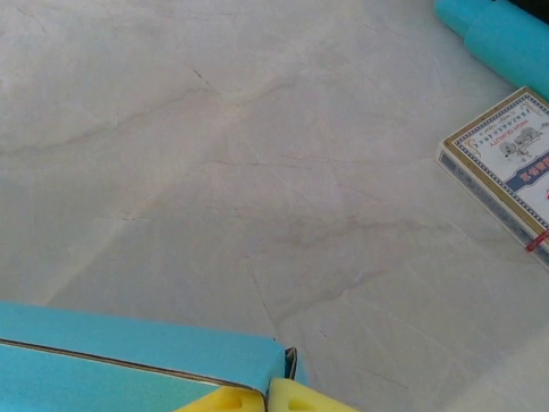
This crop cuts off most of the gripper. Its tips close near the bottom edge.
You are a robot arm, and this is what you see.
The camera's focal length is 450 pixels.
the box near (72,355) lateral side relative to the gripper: Left.
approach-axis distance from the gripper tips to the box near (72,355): 0.009 m.
